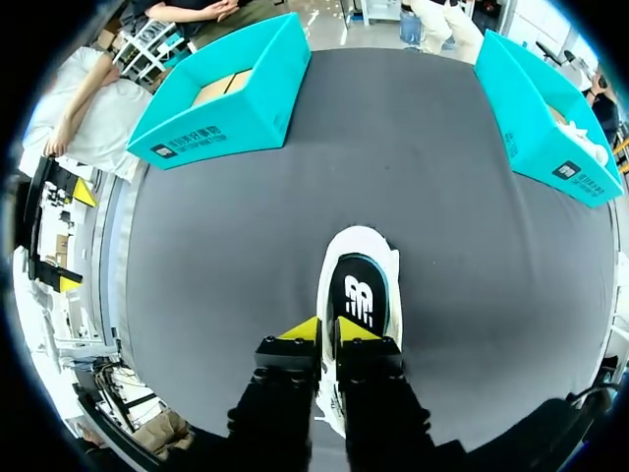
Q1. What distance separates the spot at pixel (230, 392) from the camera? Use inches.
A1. 10.7in

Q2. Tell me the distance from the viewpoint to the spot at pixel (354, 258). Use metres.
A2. 0.181m

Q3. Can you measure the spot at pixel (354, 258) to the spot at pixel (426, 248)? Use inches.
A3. 5.0in

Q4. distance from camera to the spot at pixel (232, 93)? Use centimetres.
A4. 18.0cm

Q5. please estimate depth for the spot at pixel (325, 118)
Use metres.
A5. 0.305m

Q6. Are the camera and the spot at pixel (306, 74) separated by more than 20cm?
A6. yes

